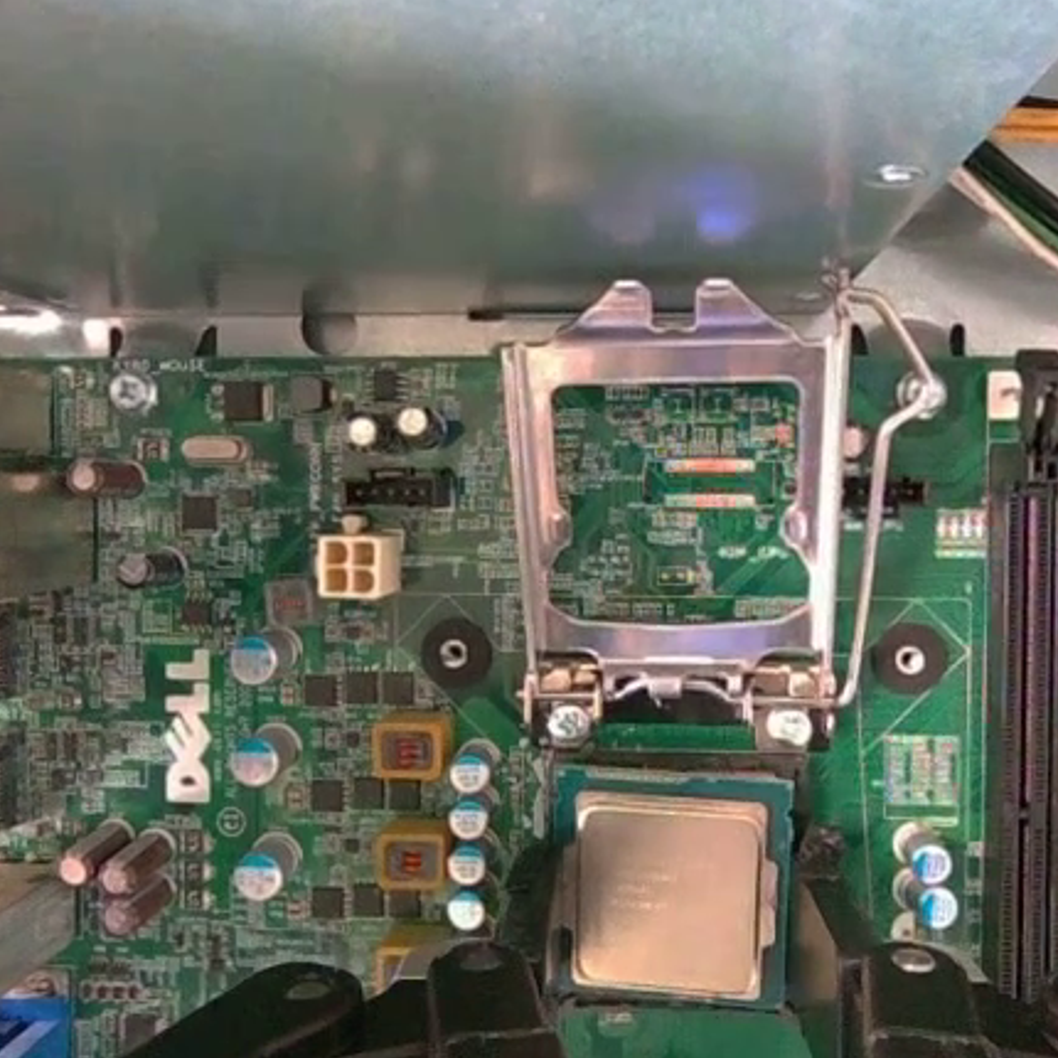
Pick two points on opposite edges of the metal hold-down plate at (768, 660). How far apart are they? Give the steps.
Physical size ~ 4.7 cm
Opposite edges: (515, 506), (840, 495)
Size in pixels = sqrt((840 - 515)**2 + (506 - 495)**2) = 325 px
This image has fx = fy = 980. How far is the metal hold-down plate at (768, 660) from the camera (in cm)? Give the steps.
Distance from the camera = focal length * physical size / size in pixels = 980 * 4.7 / 325 = 14.2 cm
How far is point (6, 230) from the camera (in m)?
0.121
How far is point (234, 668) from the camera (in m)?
0.158
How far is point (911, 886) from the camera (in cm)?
16.0
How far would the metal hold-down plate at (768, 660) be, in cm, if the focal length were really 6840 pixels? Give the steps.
Distance from the camera = focal length * physical size / size in pixels = 6840 * 4.7 / 325 = 98.9 cm
